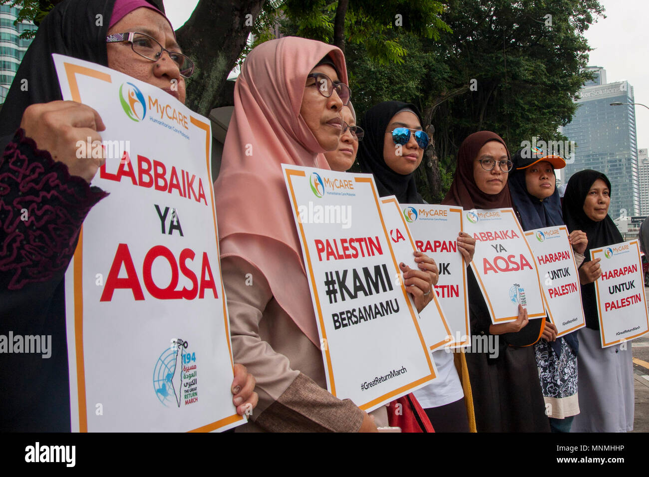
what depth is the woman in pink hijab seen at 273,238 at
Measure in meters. around 1.26m
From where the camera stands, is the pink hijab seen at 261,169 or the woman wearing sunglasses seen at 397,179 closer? the pink hijab
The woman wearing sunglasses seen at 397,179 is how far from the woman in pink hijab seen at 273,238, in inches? around 31in
